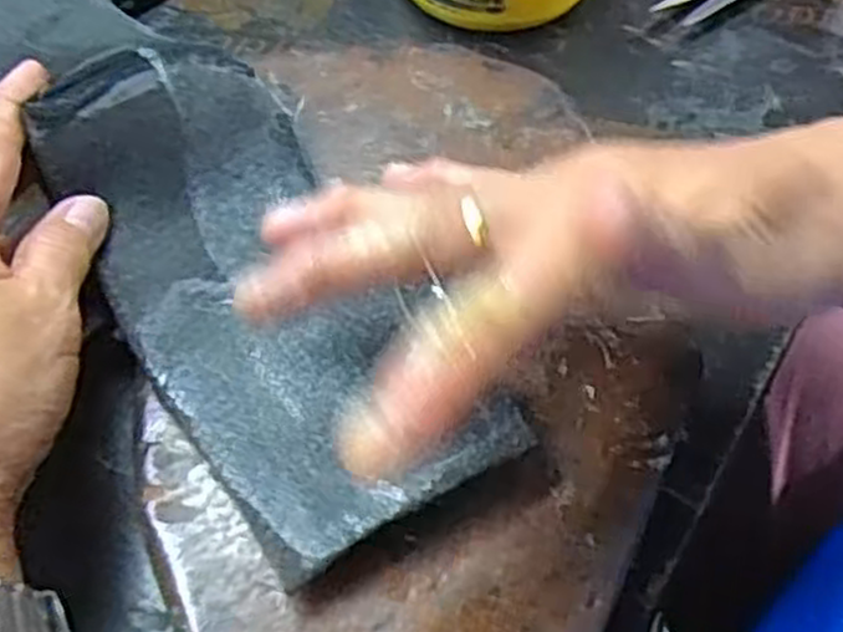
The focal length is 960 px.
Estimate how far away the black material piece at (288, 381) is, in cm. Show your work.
Endpoints: (107, 55), (413, 514)
Real span ≈ 17.1 cm
Apparent span = sqrt((413 - 107)^2 + (514 - 55)^2) = 552 px
Depth = focal length * real span / apparent span = 960 * 17.1 / 552 = 29.7 cm
